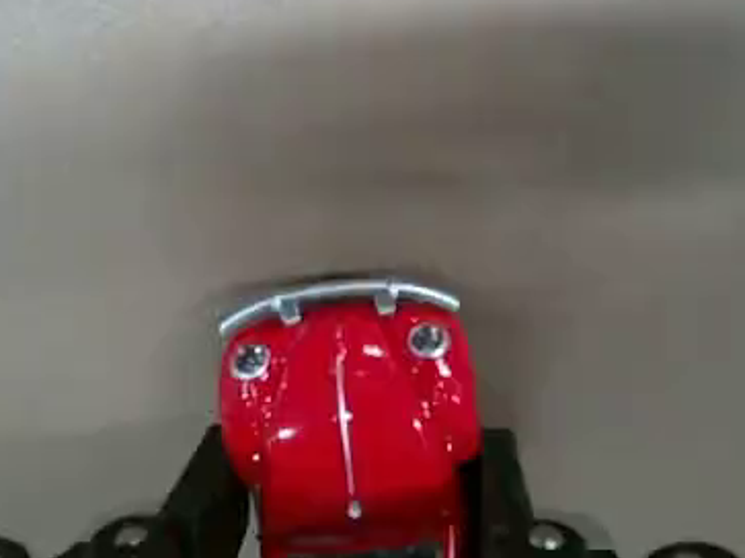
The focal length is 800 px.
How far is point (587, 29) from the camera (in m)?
0.14
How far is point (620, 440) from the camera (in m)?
0.16
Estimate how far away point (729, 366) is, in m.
0.15
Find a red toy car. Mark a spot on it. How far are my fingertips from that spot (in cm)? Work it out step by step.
Where the fingertips would meet: at (363, 466), depth ≈ 15.6 cm
Red toy car: at (349, 421), depth ≈ 12.5 cm
Ahead = object depth - fingertip depth = 12.5 - 15.6 = -3.1 cm
Right of the fingertips ≈ -0.1 cm
Down from the fingertips ≈ -1.7 cm
Straight-line distance = √(ahead² + right² + down²) = √((-3.1)² + (-0.1)² + (-1.7)²) = 3.5 cm
